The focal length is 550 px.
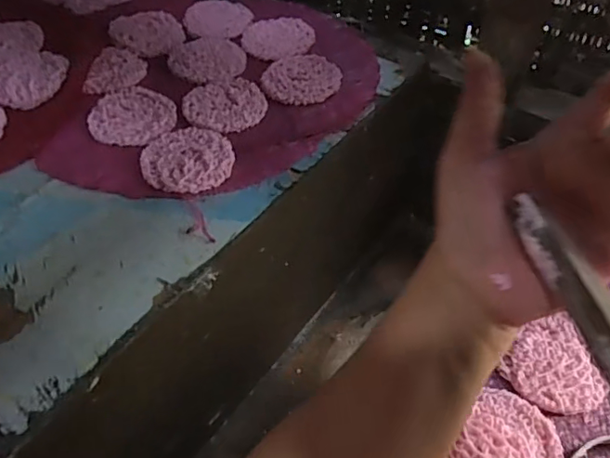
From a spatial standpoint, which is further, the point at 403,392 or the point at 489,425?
the point at 489,425

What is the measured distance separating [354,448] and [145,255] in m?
0.245

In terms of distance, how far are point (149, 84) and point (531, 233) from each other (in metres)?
0.425

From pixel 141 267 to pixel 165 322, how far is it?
0.162 feet

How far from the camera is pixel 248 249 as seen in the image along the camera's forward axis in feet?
1.458

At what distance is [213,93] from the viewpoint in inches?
21.14

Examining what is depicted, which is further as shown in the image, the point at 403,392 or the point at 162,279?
the point at 162,279

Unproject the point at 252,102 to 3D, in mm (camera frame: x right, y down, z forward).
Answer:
(-51, -123, 532)

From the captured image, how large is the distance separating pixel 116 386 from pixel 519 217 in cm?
28.4

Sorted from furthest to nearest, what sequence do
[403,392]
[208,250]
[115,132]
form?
[115,132] > [208,250] > [403,392]

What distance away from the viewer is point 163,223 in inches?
17.20

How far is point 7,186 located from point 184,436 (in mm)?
272

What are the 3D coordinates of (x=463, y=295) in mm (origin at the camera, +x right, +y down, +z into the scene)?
(73, 31, 250)

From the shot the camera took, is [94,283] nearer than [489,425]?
No

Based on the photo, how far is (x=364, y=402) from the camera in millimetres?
235

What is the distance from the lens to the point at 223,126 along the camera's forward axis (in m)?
0.509

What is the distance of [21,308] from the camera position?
0.382 metres

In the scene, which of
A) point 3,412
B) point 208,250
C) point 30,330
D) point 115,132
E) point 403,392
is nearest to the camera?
point 403,392

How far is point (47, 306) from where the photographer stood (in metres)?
0.385

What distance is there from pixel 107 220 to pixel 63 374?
137 mm

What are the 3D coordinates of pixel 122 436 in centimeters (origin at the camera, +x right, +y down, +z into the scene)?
(-14.2, 16.1, 42.5)

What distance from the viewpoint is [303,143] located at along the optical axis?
49.7 cm

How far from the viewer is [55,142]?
1.635 ft
